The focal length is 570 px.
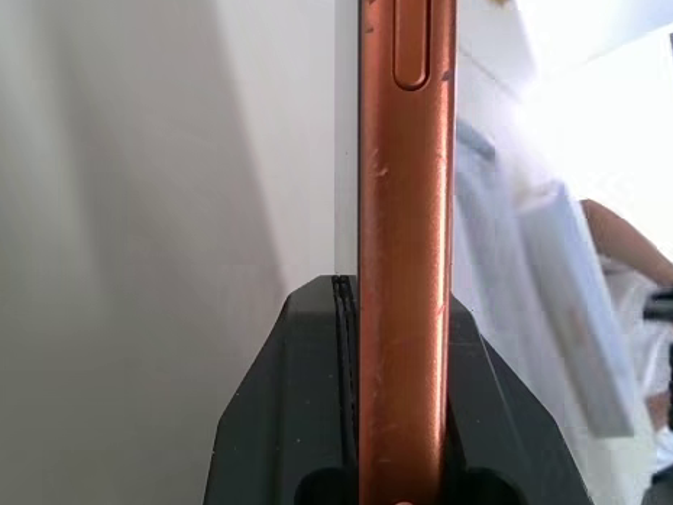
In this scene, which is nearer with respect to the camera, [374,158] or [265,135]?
[374,158]

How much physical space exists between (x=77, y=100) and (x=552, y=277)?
36.4cm

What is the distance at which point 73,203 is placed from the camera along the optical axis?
0.346 ft

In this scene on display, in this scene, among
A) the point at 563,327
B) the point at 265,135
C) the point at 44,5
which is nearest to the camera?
the point at 44,5

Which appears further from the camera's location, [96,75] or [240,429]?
[96,75]

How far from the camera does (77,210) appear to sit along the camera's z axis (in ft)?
0.347

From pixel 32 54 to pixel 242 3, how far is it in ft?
0.286

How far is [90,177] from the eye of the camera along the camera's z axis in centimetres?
11.0

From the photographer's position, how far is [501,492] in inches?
2.27

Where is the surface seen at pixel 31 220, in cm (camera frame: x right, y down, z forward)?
(-5.4, -0.6, 9.7)

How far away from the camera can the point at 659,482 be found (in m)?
0.224

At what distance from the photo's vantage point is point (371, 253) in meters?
0.061

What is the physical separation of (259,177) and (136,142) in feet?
0.139

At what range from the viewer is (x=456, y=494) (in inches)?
2.38

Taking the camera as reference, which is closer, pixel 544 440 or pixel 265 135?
pixel 544 440

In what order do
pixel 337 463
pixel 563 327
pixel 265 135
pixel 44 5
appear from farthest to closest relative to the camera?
1. pixel 563 327
2. pixel 265 135
3. pixel 44 5
4. pixel 337 463

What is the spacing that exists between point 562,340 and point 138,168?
366 mm

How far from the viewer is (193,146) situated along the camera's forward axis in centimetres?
13.9

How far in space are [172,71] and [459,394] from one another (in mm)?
111

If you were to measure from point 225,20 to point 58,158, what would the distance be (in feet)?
0.274

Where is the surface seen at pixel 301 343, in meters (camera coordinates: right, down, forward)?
(-0.004, 0.012, 0.072)

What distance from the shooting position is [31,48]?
0.351ft

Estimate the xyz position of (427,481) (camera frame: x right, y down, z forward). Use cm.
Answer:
(1.0, 2.4, 6.0)
